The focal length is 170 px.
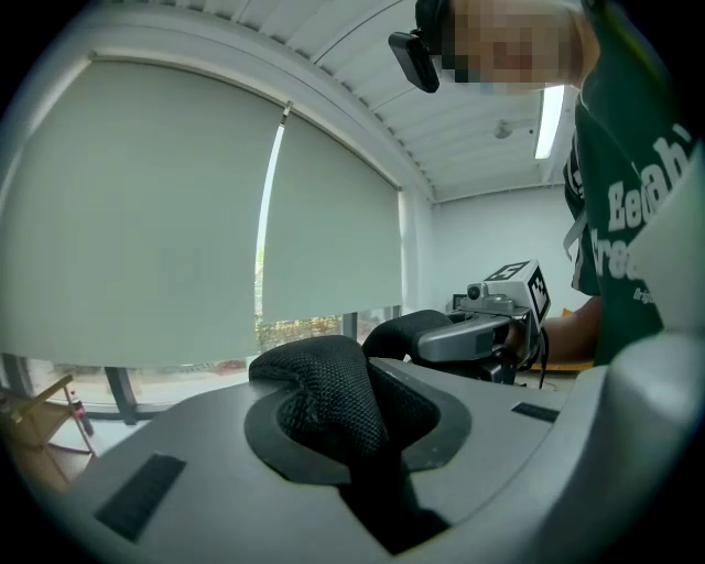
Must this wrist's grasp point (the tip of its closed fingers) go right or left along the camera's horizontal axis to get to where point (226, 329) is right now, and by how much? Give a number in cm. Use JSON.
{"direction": "left", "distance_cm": 70.2}

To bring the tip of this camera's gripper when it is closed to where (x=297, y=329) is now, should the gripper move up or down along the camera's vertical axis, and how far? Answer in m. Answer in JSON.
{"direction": "down", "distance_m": 0.395}

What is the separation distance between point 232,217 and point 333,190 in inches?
35.89

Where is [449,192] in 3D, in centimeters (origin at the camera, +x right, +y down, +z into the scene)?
(193.2, -167.1, 278.3)

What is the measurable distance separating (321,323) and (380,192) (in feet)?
5.81

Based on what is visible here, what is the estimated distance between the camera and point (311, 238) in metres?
1.23

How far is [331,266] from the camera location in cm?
136.7

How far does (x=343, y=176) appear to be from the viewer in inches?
59.90

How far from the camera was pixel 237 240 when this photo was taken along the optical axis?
2.772ft

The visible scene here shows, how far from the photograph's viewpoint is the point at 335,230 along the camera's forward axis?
1.42m

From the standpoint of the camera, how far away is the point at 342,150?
1521mm

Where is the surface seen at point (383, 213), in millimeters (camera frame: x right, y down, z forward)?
(418, -829, 2050)

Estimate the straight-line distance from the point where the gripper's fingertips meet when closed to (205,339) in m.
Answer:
1.01

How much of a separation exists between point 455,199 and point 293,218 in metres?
3.26

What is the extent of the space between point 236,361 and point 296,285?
70.7cm

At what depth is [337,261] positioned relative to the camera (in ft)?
4.68

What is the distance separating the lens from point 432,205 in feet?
10.31

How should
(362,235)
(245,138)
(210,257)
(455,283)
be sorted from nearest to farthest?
(210,257) < (245,138) < (362,235) < (455,283)

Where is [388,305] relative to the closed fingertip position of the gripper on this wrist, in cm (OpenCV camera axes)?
(45.0, 30.3, 191.8)

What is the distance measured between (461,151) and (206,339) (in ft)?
11.15

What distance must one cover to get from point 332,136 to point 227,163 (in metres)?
1.12

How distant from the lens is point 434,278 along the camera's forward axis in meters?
2.87

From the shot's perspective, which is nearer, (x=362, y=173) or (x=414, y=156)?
(x=362, y=173)

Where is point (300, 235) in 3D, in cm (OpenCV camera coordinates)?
(-37.3, -30.6, 116.2)

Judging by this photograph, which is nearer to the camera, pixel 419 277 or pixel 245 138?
pixel 245 138

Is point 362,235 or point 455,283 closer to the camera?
point 362,235

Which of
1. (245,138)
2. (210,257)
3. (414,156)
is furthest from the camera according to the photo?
(414,156)
